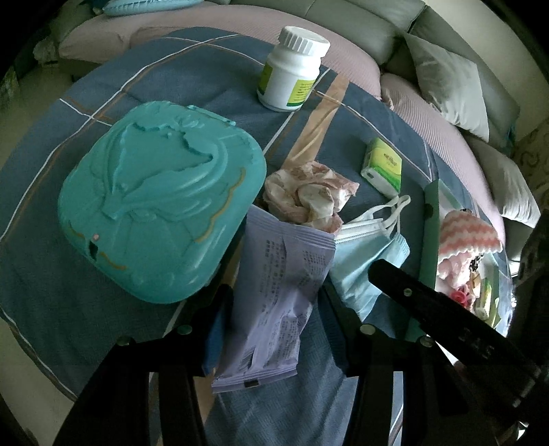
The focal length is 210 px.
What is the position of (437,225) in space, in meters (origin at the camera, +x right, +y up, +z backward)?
(0.190, 0.012, -0.191)

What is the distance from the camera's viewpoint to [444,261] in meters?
0.18

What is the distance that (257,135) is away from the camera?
185 millimetres

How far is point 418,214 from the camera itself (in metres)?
0.22

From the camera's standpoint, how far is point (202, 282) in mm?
66

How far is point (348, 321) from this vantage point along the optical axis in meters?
0.08

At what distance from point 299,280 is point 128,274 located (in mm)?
78

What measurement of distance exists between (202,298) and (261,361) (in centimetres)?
5.6

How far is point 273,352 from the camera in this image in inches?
4.25

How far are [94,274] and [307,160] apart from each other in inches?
8.16

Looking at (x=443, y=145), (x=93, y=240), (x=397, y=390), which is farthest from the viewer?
(x=443, y=145)

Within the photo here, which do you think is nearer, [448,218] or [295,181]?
[295,181]

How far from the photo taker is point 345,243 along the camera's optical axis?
156mm

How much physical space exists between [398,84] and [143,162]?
832 millimetres

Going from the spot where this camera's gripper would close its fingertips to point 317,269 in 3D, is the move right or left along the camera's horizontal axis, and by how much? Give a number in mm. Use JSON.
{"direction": "right", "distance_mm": 24}

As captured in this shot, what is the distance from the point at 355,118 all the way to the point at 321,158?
0.12 metres

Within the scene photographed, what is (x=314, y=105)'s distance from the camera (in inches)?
9.04

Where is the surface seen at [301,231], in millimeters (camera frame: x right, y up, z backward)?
(15, 2, -110)

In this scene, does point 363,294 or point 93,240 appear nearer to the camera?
point 93,240

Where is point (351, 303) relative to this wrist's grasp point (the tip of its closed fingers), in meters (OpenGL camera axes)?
(0.058, -0.015, -0.012)

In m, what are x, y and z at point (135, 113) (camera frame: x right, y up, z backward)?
(-0.064, 0.057, -0.070)

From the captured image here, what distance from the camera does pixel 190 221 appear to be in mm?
64

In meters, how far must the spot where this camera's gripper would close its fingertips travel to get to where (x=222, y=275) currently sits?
0.04

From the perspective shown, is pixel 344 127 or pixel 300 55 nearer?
pixel 300 55

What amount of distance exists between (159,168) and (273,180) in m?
0.10

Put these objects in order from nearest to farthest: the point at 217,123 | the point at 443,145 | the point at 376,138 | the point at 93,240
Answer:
the point at 93,240 < the point at 217,123 < the point at 376,138 < the point at 443,145

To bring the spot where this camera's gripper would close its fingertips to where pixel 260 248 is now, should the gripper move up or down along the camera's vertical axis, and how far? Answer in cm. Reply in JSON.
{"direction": "up", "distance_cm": 2.9}
